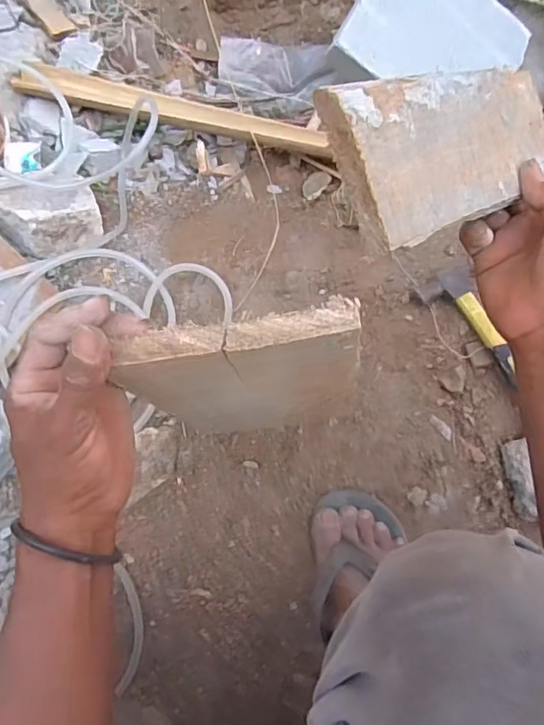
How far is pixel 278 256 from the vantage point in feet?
2.42

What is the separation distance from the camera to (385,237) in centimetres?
27.3

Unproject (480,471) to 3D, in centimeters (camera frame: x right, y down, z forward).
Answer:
(22.9, 11.9, 59.0)

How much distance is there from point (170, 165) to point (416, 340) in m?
0.48

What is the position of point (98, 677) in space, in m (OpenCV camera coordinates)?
(-0.098, 0.177, 0.310)

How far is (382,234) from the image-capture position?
274mm

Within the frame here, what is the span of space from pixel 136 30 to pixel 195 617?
84.1 cm

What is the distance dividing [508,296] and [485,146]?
9.7 cm

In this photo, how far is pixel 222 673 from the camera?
0.60 m

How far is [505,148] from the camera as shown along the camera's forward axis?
1.120ft

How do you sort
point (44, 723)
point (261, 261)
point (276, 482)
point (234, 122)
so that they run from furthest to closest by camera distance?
1. point (234, 122)
2. point (261, 261)
3. point (276, 482)
4. point (44, 723)

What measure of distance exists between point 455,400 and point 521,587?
1.436ft

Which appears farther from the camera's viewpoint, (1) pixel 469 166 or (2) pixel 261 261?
(2) pixel 261 261

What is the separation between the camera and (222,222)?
2.644 ft

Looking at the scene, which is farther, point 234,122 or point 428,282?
point 234,122

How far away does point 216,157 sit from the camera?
0.86 metres

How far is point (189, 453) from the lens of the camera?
635 millimetres

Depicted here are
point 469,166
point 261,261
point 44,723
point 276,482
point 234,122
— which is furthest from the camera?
point 234,122

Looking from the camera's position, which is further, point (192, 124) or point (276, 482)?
point (192, 124)

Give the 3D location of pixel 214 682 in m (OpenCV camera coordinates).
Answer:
(-0.063, 0.352, 0.605)

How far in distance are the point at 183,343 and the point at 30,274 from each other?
41.0cm

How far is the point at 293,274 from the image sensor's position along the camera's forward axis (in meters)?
0.68

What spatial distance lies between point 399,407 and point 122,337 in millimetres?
400
